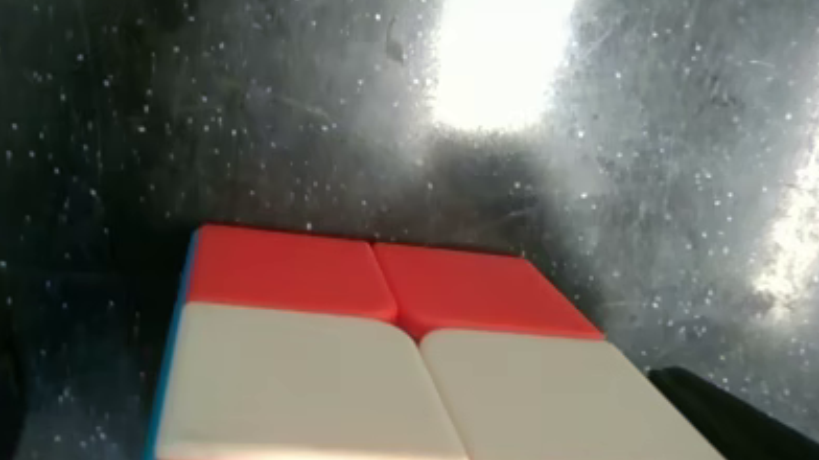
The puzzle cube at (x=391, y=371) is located 3 cm from the end effector's fingertips.
